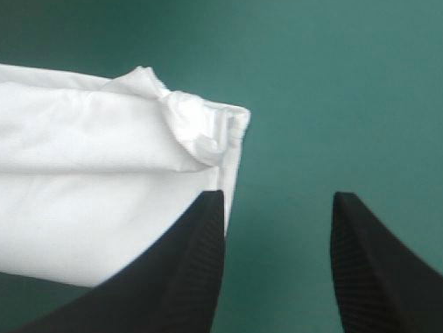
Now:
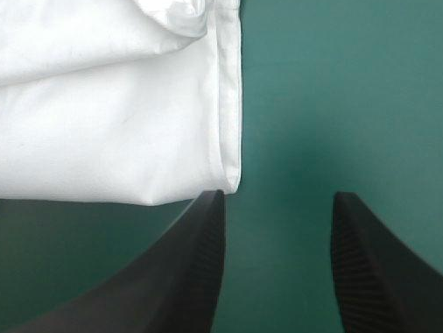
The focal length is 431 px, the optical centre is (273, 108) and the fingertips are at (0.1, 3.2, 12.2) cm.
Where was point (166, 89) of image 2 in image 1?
[171, 196]
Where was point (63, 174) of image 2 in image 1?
[68, 259]
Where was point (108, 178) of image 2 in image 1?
[105, 267]
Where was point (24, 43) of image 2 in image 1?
[65, 142]
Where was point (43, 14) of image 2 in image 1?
[86, 121]
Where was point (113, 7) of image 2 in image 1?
[148, 127]
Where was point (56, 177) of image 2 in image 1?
[61, 260]
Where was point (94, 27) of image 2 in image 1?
[130, 140]
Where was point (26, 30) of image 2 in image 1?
[70, 131]
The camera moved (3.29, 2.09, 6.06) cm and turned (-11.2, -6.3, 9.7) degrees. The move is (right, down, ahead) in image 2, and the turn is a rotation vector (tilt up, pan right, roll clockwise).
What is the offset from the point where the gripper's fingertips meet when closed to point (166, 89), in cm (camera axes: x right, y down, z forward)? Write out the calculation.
Match in image 1: (171, 196)
Lens distortion: small
Without the rotation = (171, 196) rotated by (11.2, 6.3, -9.7) degrees = (230, 121)
Disparity in x = 230 - 166 = 64 px
Pixels from centre = 230 - 273 = -43 px
Depth = (focal length × move right - pixels from centre × move ahead) / disparity = (431 × 3.29 - (-43) × 6.06) / 64 = (1417.99 - (-260.58)) / 64 = 1678.57 / 64 = 26.2 cm
Right of the camera = (x - centre x) × depth / focal length = (166 - 273) × 26.2 / 431 = -6.5 cm
Down from the camera = (y - centre y) × depth / focal length = (89 - 108) × 26.2 / 431 = -1.2 cm
Offset = (right, down, depth) - fingertips = (-6.5, -1.2, 26.2) - (0.1, 3.2, 12.2) = (-6.6, -4.4, 14.0) cm
Between the fingers? no
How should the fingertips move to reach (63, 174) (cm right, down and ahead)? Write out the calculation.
Match in image 1: (68, 259)
Lens distortion: small
Without the rotation = (68, 259) rotated by (11.2, 6.3, -9.7) degrees = (151, 191)
Disparity in x = 151 - 63 = 88 px
Pixels from centre = 151 - 273 = -122 px
Depth = (focal length × move right - pixels from centre × move ahead) / disparity = (431 × 3.29 - (-122) × 6.06) / 88 = (1417.99 - (-739.32)) / 88 = 2157.31 / 88 = 24.5 cm
Right of the camera = (x - centre x) × depth / focal length = (63 - 273) × 24.5 / 431 = -11.9 cm
Down from the camera = (y - centre y) × depth / focal length = (174 - 108) × 24.5 / 431 = 3.8 cm
Offset = (right, down, depth) - fingertips = (-11.9, 3.8, 24.5) - (0.1, 3.2, 12.2) = (-12.0, 0.6, 12.3) cm
Between the fingers? no
